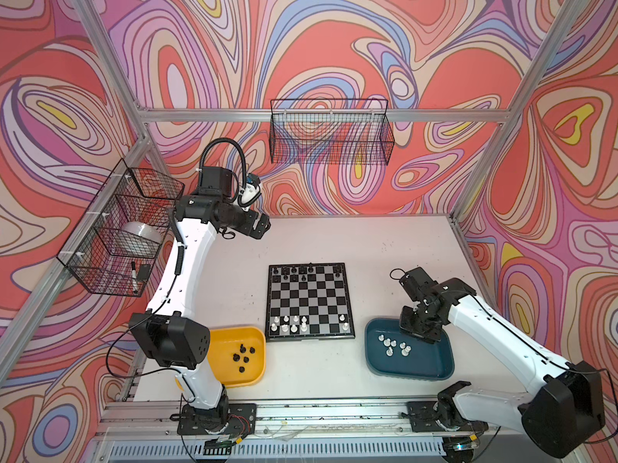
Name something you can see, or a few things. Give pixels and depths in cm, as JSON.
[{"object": "black white chess board", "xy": [305, 301], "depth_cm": 95.6}, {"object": "yellow plastic tray", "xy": [236, 357], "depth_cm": 84.2}]
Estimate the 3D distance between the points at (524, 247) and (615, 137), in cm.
35.6
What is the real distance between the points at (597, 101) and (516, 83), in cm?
26.2
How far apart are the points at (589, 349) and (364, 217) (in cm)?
81.4
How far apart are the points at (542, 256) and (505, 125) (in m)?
0.449
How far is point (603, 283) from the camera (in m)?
0.644
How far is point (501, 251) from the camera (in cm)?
99.4
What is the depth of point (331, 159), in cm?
108.6
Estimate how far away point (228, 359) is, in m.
0.848
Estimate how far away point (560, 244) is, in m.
0.757
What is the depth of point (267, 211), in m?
1.258
